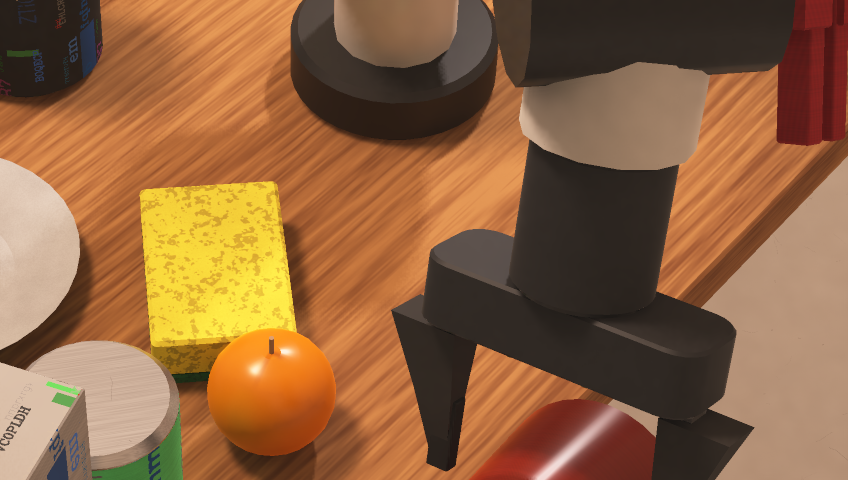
[request] In this picture, how far from the camera is the surface at (641,288)?
[reply] Approximately 0.94 m
[request] Work out which of the surface at (822,381) and the sponge at (212,271) is closer to the camera.
[reply] The sponge at (212,271)
[request] Find the distance between the surface at (740,366) and the camera.
[reply] Approximately 2.30 m
